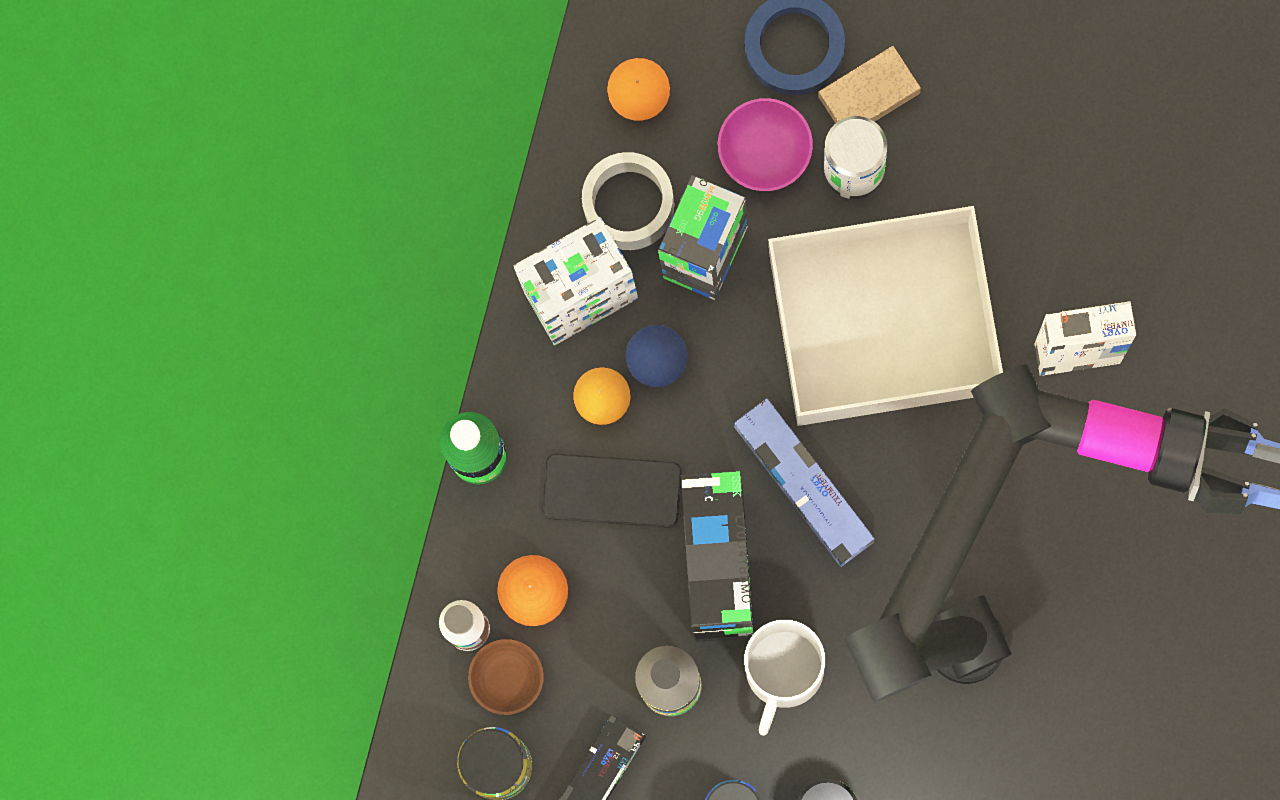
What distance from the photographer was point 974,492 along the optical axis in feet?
11.504

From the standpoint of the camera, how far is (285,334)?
187.12 inches

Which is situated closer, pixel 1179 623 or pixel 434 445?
pixel 1179 623

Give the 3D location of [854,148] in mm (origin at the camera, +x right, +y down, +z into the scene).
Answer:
(227, -266, 3817)

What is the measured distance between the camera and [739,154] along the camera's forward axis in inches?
155.17

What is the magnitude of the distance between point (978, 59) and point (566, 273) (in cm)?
53.9

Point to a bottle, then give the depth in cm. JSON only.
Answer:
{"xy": [473, 448], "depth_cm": 376.2}

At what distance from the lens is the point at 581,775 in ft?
12.511

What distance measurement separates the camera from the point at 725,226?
377.1 centimetres

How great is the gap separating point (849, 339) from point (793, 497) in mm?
190

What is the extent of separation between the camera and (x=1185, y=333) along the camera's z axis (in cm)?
389.6

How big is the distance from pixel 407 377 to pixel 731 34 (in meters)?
0.946

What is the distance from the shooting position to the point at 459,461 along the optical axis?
378.0 centimetres

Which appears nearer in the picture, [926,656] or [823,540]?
[926,656]

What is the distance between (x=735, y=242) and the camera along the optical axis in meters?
3.874

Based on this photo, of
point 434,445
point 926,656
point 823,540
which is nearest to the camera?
point 926,656

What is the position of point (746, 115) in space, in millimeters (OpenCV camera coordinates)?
(116, -310, 3936)

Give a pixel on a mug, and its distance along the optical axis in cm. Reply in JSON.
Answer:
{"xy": [783, 666], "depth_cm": 385.6}

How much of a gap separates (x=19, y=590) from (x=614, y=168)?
4.017ft
